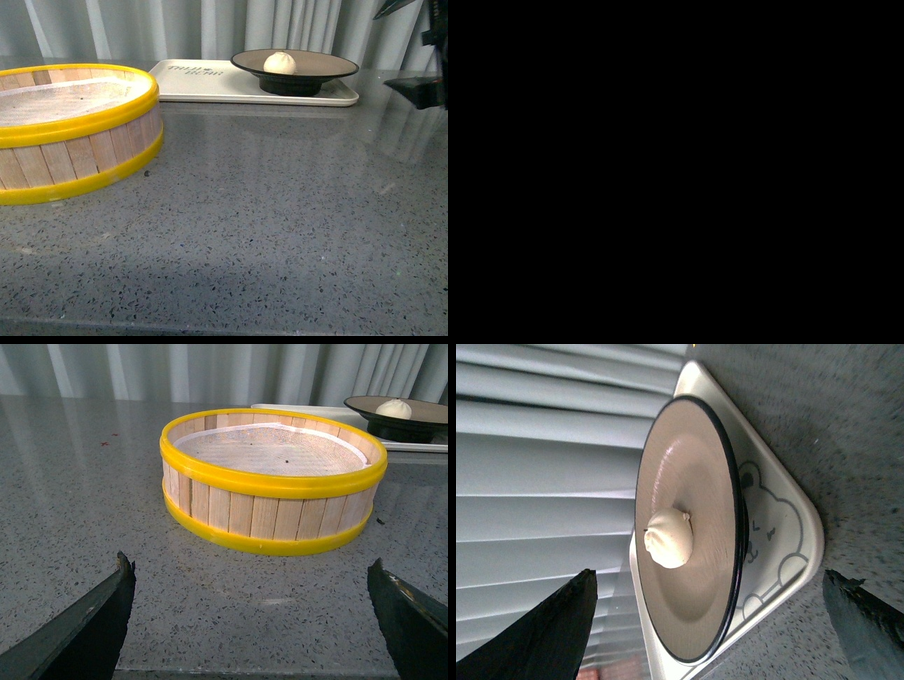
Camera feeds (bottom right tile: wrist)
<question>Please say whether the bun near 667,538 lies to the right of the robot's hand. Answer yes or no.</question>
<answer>No.</answer>
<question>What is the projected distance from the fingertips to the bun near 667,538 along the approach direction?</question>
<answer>123 millimetres.</answer>
